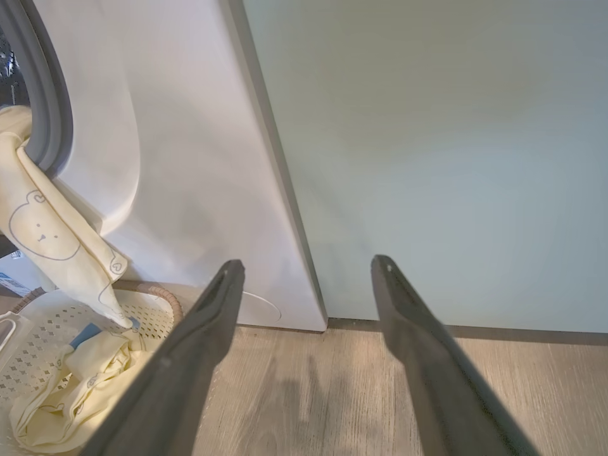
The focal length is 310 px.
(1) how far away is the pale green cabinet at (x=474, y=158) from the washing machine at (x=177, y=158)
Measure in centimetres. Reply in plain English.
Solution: About 20.7 centimeters.
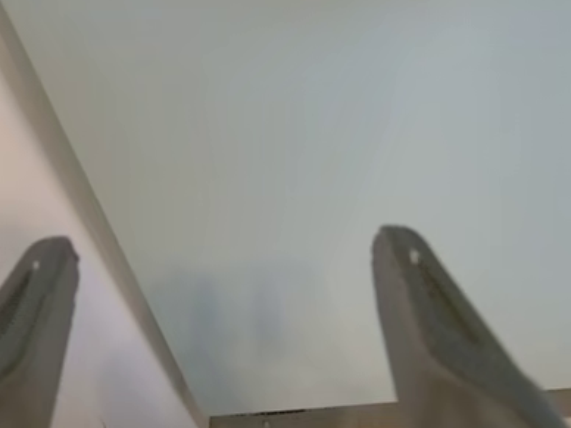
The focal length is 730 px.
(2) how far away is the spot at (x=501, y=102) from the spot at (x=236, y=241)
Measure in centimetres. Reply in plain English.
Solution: About 12.5 centimeters.
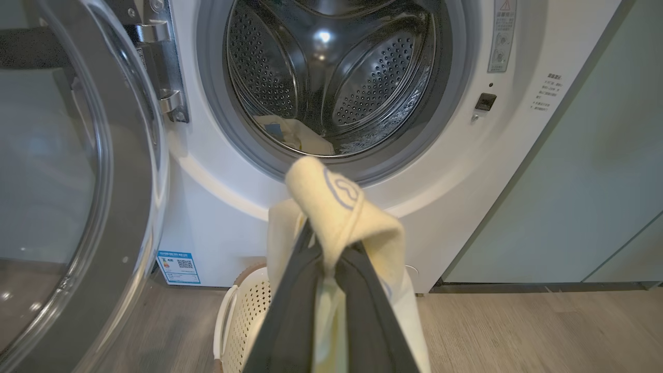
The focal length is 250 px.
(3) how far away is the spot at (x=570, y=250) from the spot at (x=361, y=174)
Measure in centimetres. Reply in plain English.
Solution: About 53.2 centimeters.
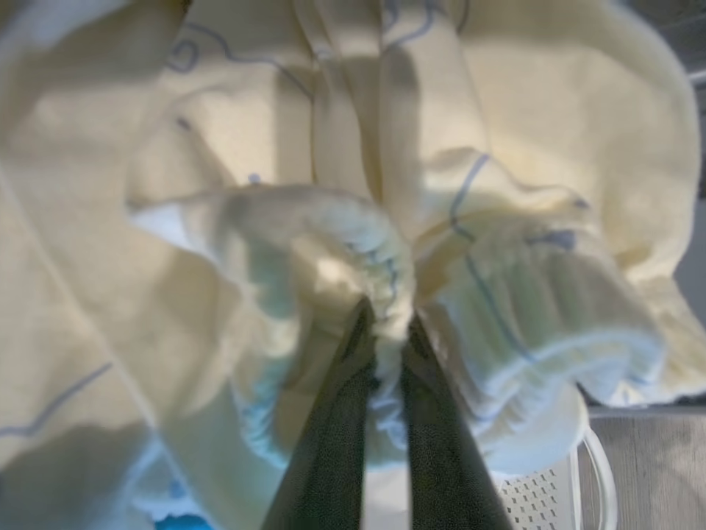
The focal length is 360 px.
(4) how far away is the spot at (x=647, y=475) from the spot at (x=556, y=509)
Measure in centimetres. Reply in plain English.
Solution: About 30.0 centimeters.
